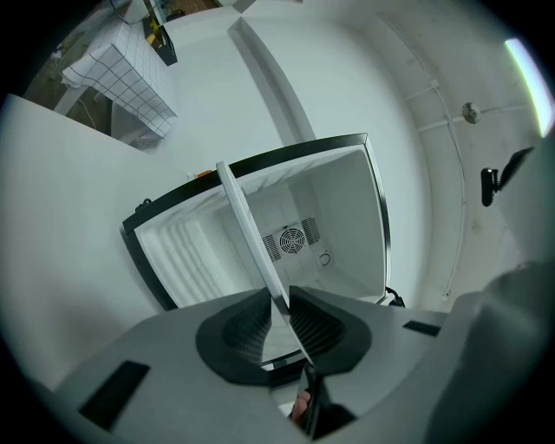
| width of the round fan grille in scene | 81mm |
